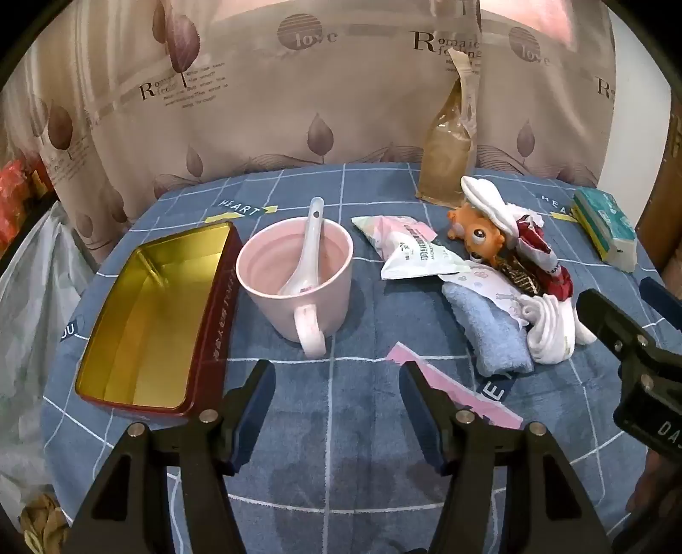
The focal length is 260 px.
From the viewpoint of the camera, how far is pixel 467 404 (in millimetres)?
177

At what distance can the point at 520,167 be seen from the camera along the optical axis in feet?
1.430

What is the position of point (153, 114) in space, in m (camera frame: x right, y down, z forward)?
(-0.398, -0.388, 0.360)

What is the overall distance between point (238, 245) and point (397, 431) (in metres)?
0.266

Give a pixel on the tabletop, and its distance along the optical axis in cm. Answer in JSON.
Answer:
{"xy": [349, 426], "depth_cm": 17.9}

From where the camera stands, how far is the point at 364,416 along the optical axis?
0.601ft

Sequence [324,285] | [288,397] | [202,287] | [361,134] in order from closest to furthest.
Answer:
[324,285] → [288,397] → [202,287] → [361,134]

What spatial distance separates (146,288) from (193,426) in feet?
1.105

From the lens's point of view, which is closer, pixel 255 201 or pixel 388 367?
pixel 388 367

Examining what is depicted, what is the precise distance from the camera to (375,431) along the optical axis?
0.573 ft

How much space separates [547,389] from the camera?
17.0 cm

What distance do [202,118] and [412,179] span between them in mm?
432

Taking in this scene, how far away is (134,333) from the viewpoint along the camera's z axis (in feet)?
0.846

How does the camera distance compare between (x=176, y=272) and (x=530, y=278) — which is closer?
(x=530, y=278)

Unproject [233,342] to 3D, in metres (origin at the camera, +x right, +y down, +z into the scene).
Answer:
(-0.102, 0.048, 0.242)

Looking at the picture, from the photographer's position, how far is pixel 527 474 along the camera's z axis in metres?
0.047

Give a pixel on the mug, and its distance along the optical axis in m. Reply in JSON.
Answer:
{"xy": [328, 302], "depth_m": 0.192}

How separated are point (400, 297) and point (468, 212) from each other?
0.137 metres

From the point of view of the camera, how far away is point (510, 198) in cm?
36.9
